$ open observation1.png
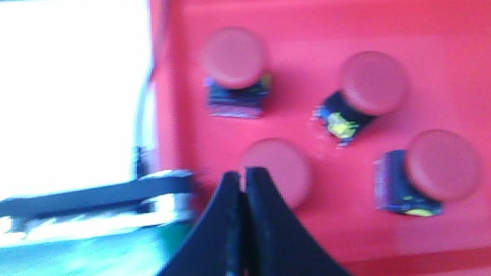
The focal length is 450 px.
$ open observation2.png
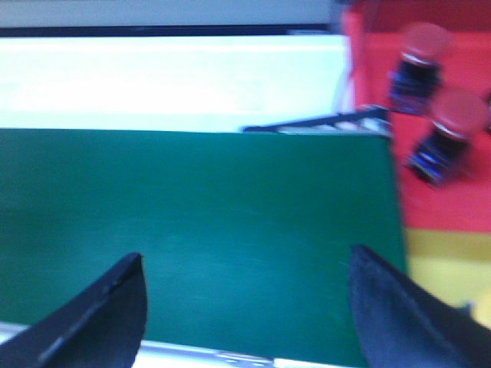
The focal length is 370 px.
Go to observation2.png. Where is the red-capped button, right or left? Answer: right
